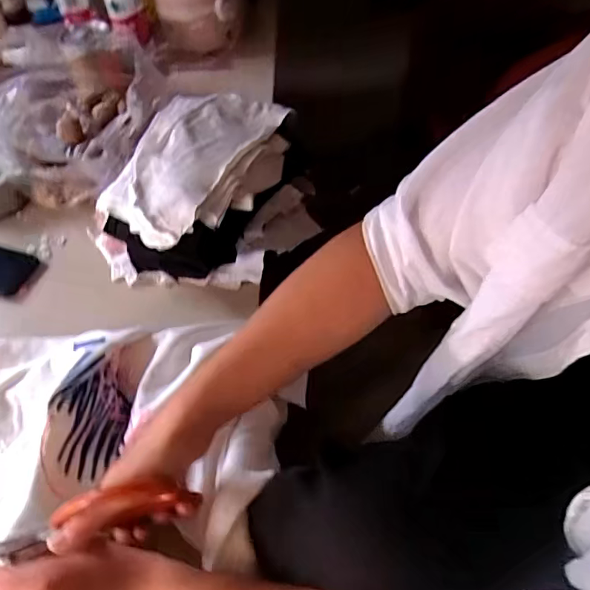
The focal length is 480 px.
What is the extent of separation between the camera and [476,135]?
1.101ft

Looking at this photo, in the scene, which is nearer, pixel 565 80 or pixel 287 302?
pixel 565 80

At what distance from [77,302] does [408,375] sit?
663 millimetres

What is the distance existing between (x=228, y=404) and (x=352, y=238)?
165 millimetres

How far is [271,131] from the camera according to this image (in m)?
0.624

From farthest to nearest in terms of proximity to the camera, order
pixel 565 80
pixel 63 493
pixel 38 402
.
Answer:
pixel 38 402
pixel 63 493
pixel 565 80

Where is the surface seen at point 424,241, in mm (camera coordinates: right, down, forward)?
(89, -35, 355)

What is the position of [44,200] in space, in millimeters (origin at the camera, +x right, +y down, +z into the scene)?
(-349, -129, 652)

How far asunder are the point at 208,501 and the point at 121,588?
0.097 m

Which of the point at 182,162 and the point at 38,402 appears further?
the point at 182,162

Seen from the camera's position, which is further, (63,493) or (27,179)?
(27,179)

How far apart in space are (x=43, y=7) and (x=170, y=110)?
2.126 ft

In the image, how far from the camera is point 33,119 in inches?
30.26

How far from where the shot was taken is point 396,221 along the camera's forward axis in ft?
1.189

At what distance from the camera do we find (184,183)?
0.530 m

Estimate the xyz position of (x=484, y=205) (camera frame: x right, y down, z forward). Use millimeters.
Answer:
(115, -53, 317)

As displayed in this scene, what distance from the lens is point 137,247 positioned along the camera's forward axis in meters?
0.544

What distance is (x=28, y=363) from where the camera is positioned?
526 mm

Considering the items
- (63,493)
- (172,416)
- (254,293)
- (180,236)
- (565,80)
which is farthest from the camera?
(254,293)

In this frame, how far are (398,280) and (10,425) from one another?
41.1 centimetres

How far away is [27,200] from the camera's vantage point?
25.90 inches

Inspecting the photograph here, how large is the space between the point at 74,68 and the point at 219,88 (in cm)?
26.3

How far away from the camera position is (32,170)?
1.985 feet
